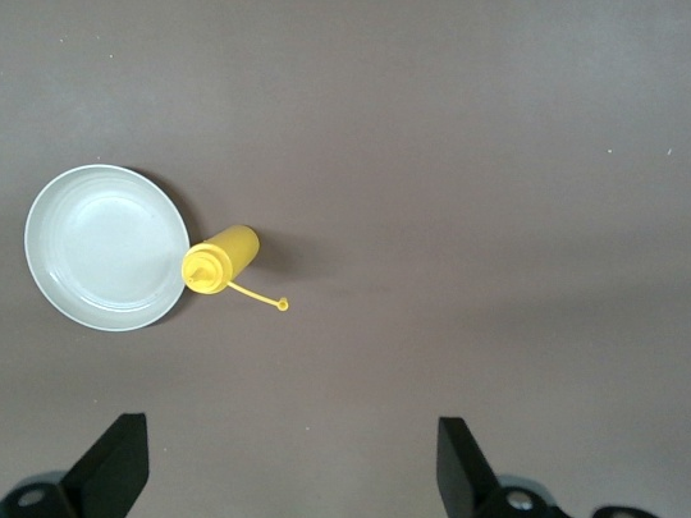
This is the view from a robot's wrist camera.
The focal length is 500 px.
the yellow squeeze bottle at x=214, y=261 distance from fingertips:
29 cm.
